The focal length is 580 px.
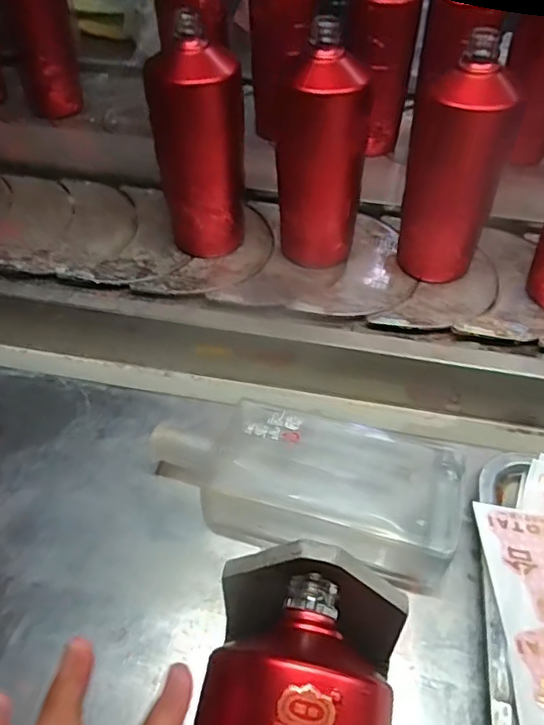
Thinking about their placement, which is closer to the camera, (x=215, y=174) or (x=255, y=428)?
(x=255, y=428)

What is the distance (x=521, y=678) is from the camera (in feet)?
1.129

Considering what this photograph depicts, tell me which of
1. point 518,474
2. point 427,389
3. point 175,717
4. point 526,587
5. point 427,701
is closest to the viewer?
point 175,717

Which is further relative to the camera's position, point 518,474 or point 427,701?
point 518,474

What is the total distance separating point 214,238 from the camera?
58.5 cm

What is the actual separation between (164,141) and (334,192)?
0.162 meters

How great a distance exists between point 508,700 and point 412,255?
390 millimetres

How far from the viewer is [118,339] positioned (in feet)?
1.847

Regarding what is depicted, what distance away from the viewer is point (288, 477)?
411 mm

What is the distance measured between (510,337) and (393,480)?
0.204m

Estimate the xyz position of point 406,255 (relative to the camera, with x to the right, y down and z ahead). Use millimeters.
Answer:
(136, -108, 586)

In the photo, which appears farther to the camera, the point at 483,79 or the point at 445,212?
the point at 445,212

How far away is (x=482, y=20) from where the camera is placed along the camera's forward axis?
64.1 centimetres

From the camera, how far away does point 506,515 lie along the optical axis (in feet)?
1.367

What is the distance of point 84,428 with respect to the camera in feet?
1.616

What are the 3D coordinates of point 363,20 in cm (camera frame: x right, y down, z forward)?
(10.3, -38.3, 65.3)

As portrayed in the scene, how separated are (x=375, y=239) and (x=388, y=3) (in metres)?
0.261

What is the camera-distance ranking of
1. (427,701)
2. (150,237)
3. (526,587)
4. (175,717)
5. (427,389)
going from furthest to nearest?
(150,237) → (427,389) → (526,587) → (427,701) → (175,717)

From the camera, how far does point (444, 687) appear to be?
354 mm

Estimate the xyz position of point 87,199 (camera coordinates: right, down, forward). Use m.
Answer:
(-0.218, -0.193, 0.687)

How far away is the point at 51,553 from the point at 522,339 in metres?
0.426

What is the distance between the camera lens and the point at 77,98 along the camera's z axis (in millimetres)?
890

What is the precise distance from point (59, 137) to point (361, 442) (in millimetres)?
838
